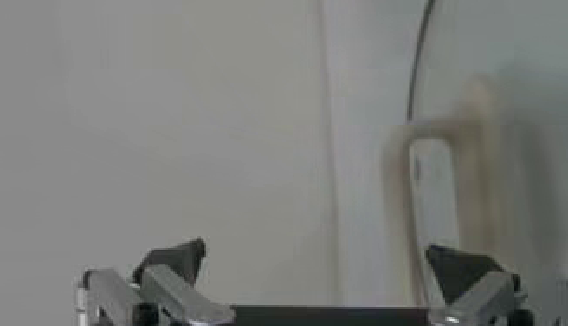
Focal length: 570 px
I want to know how far pixel (373, 63) is from the camera. Tell me briefly.
Roughly 448 mm from the viewpoint.
what depth is pixel (262, 155) at
Tell me briefly.
Pixel (262, 155) sits about 575 mm away.
How much distance separates the camera from pixel (142, 241)? Tell me briefly.
564 mm, roughly.
